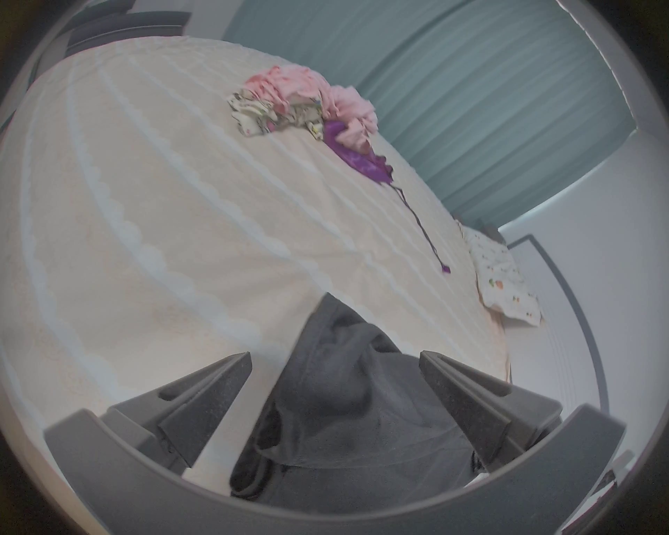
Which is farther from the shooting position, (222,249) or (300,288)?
(300,288)

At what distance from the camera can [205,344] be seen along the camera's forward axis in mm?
93

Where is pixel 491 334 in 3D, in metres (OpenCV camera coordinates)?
(0.644, 0.276, 0.568)

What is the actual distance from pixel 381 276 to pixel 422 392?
0.503 feet

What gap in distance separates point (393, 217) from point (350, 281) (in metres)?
0.228

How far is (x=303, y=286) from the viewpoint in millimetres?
157

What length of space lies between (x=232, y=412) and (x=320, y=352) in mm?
72

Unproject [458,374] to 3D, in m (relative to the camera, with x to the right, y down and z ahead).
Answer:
(0.053, 0.046, 0.061)

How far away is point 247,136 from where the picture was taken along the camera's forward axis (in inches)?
7.99

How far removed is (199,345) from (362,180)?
1.228 ft

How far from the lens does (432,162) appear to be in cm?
118.4

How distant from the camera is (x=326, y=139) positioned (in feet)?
1.110

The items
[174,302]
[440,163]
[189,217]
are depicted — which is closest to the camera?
[174,302]

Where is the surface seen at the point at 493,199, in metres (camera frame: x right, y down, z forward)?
(1.334, -0.568, 1.153)

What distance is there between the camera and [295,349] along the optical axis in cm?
12.2

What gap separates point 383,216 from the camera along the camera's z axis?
32.9 cm

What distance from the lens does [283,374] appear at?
0.368 feet

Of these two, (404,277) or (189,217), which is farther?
(404,277)

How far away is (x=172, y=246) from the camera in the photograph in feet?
0.334

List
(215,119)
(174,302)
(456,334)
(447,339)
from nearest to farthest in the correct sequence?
(174,302) → (215,119) → (447,339) → (456,334)

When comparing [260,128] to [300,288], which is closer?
[300,288]

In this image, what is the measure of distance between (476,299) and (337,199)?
0.665 m

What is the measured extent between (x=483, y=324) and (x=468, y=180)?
4.022 feet
